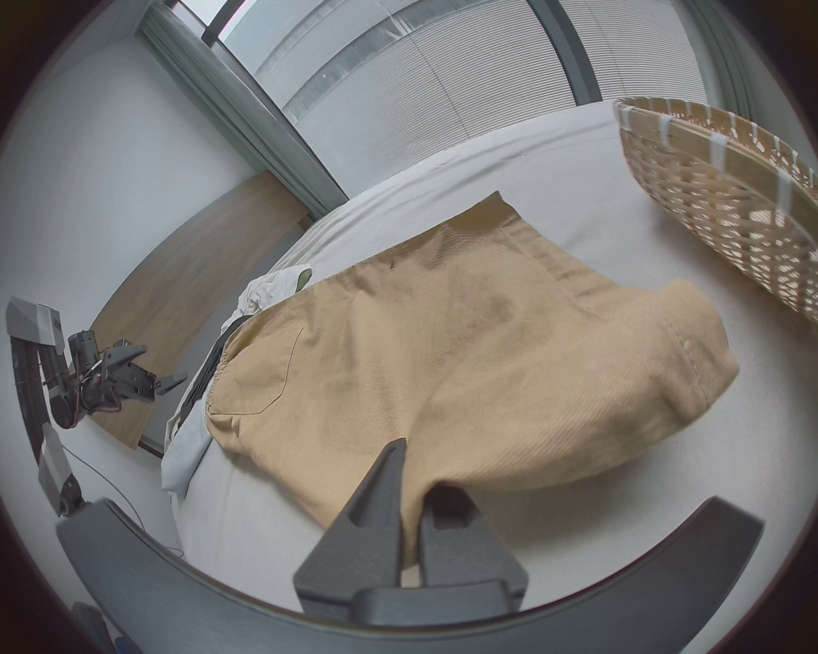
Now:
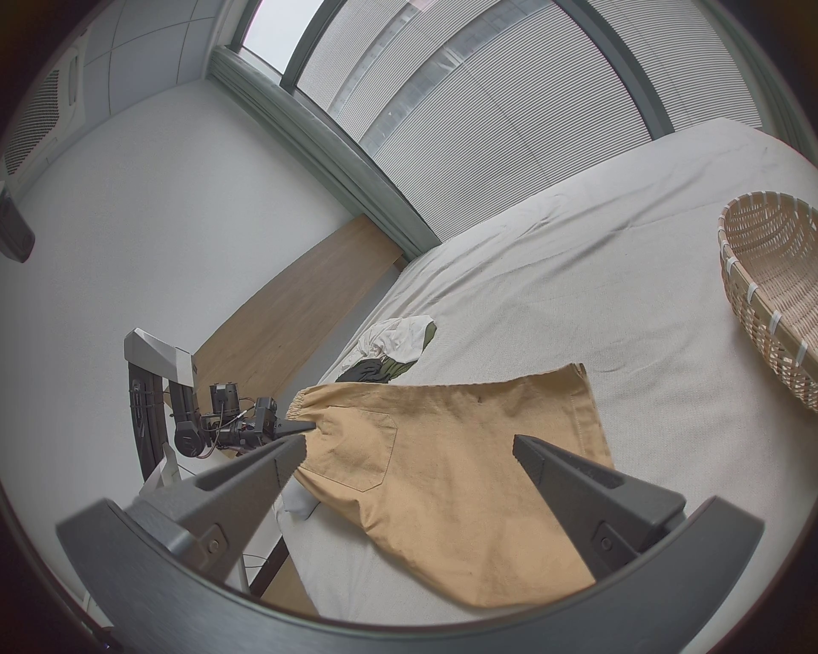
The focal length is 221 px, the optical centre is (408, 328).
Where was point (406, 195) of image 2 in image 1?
[314, 150]
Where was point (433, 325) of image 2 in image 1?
[309, 271]
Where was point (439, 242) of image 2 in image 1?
[346, 200]
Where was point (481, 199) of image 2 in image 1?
[392, 155]
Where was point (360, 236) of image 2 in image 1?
[261, 194]
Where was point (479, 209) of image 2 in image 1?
[389, 165]
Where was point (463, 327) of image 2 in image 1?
[333, 267]
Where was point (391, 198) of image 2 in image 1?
[297, 151]
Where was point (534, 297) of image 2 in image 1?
[405, 224]
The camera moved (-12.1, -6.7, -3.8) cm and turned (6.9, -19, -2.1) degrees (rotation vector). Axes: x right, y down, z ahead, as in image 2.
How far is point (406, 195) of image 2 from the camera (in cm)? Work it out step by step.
Same point in image 1: (314, 150)
Lens distortion: too large to triangulate
Depth ~ 127.5 cm
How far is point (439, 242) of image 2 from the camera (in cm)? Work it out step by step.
Same point in image 1: (346, 200)
Lens distortion: too large to triangulate
Depth ~ 132.1 cm
